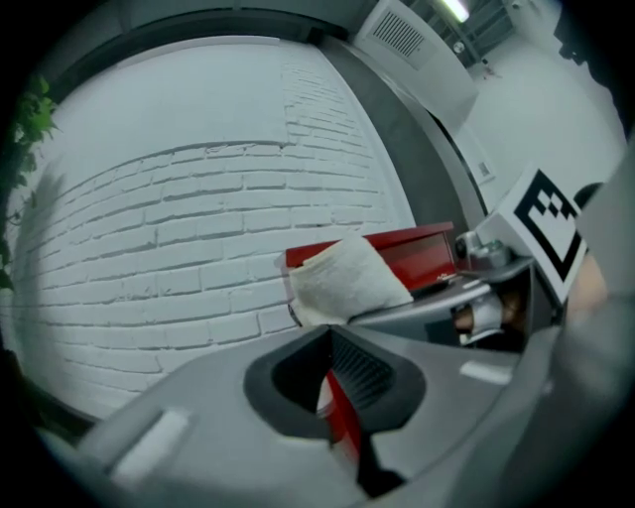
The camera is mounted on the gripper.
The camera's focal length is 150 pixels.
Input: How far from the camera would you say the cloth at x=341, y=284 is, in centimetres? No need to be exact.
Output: 10
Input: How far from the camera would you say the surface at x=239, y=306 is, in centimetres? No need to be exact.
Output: 31
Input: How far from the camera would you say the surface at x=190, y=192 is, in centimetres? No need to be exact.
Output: 30
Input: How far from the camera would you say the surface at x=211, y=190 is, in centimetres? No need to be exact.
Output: 33
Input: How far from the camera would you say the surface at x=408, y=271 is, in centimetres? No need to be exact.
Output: 20
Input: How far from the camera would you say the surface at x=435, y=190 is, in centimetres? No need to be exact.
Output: 44
